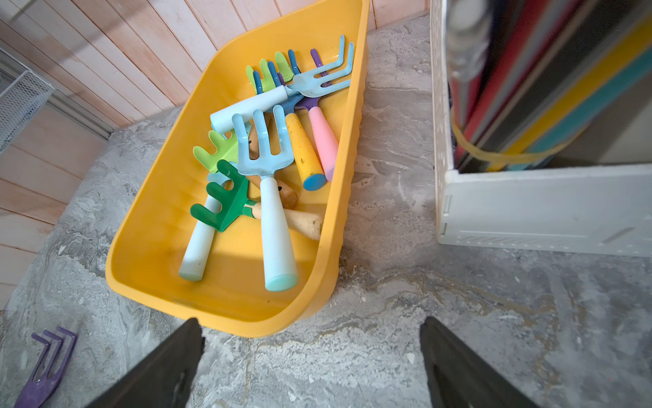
<question>Along the gripper's pointing direction, how far is the fingertip plane from the purple tines near (42, 386)? No need to be exact.</question>
<answer>10 centimeters.</answer>
<question>How big is the gap between the gripper tips and the yellow-orange storage box near (148, 197)? No need to be exact.</question>
<answer>26 centimeters.</answer>
<question>Calculate the tool-frame translation, excluding approach, that aligns the gripper with the purple tines near (42, 386). No need to be exact.</question>
<answer>Left: 35 centimeters, down: 24 centimeters.</answer>
